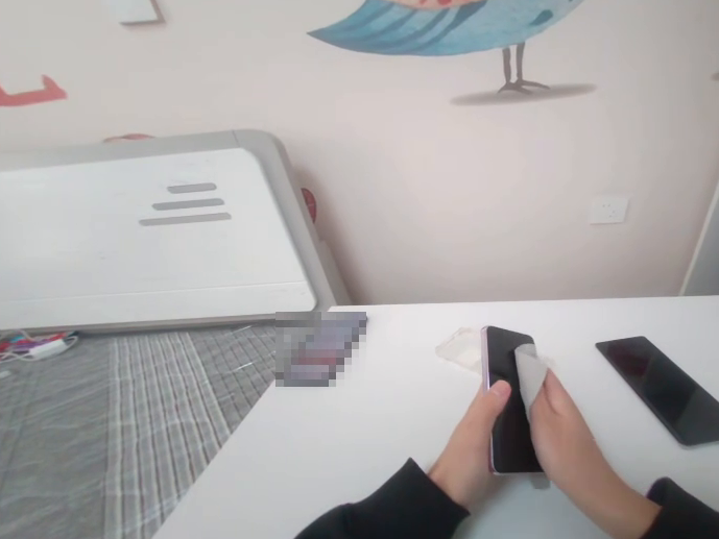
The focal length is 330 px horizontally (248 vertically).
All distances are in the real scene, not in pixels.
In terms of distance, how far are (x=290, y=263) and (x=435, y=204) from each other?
41.3 centimetres

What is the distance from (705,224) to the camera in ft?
2.130

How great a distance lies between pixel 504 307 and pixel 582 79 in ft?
2.156

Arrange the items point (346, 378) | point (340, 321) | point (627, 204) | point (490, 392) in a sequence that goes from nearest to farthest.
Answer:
point (490, 392), point (346, 378), point (340, 321), point (627, 204)

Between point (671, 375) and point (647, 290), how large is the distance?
723 millimetres

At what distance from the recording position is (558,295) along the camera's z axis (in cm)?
93.1

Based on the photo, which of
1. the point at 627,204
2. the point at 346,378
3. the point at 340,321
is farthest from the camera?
the point at 627,204

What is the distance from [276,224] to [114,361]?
23.88 inches

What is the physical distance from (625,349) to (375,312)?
404mm

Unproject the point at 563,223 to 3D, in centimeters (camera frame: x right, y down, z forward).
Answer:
(55.2, -16.6, 79.7)

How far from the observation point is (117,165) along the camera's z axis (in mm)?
887

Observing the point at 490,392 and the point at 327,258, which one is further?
the point at 327,258

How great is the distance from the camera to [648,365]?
33.7 cm

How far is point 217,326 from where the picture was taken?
1.064 m

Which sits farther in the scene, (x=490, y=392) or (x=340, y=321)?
(x=340, y=321)

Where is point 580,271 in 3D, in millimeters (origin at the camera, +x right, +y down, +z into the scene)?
(655, 11, 872)

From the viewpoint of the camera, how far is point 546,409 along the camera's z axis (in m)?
0.251

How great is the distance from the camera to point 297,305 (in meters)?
0.896

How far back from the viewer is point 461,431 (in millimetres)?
252

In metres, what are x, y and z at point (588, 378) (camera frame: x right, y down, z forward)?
(0.269, 0.175, 0.352)

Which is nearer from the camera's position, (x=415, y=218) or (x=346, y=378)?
(x=346, y=378)

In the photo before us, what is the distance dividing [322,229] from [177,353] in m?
0.518

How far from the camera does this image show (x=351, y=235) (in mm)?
972
